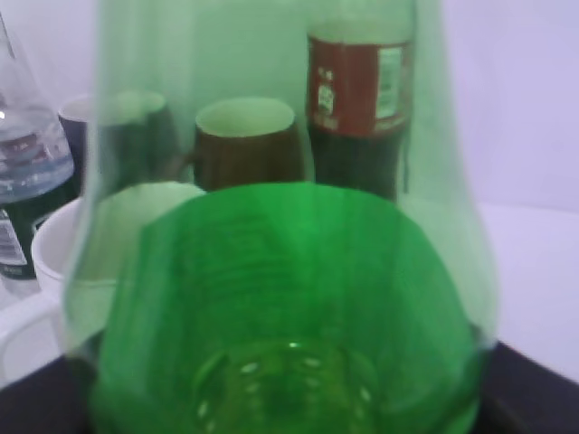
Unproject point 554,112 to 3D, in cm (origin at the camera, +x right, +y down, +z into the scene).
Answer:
(19.4, -6.5, 33.1)

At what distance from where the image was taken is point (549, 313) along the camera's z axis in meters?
0.28

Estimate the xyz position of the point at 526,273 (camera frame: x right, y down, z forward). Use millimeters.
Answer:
(164, 51, 312)

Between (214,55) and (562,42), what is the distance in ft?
0.84

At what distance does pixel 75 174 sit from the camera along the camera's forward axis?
0.28m

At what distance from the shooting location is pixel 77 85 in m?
0.44

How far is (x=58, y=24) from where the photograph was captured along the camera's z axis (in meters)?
0.41

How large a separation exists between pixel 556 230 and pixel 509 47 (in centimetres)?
14.6

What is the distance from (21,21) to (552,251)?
496 mm

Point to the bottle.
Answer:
(289,272)

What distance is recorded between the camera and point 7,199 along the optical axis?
24.1 centimetres

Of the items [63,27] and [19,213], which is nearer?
[19,213]

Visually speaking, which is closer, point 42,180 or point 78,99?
point 42,180

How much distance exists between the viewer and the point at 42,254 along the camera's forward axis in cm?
19.6

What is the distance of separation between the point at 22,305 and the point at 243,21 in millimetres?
273

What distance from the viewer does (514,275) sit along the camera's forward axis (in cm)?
31.2

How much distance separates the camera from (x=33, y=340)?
260 mm
